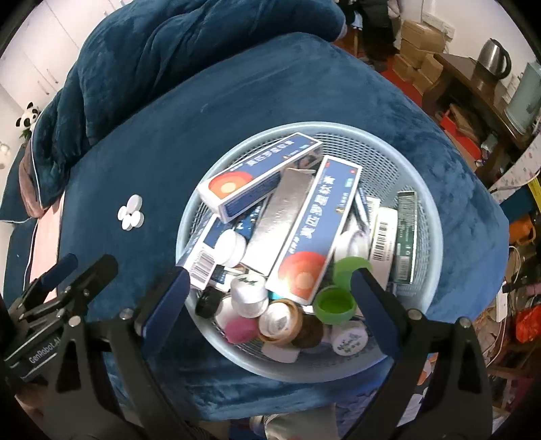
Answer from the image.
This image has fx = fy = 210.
what is distance of the spot at pixel (196, 314) to the camera
Roughly is fine. Tell me briefly.
Answer: 7 in or so.
Find the distance between the spot at pixel (372, 298) and the camera. Roughly is fine. Tell me briefly.
Answer: 3 in.
How far is the spot at pixel (126, 202) from me, looking through this camera? Roughly is fine. Tell me briefly.
Answer: 15 in, roughly.
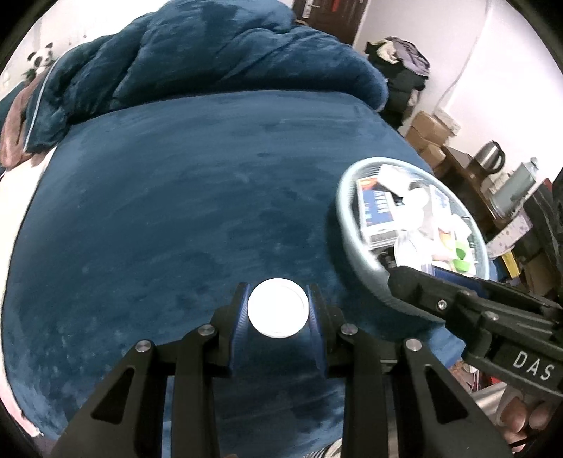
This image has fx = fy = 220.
what is distance of the spot at pixel (359, 317) to the camera
Roughly is fine. Tell me briefly.
Answer: 9 in or so.
Find the distance between the spot at pixel (366, 137) and the camera. Roughly is fine. Tell me briefly.
Answer: 20 in.
How far is the spot at pixel (365, 169) from me, looking through this camera? Roughly is fine. Tell me briefly.
Answer: 11 in, roughly.
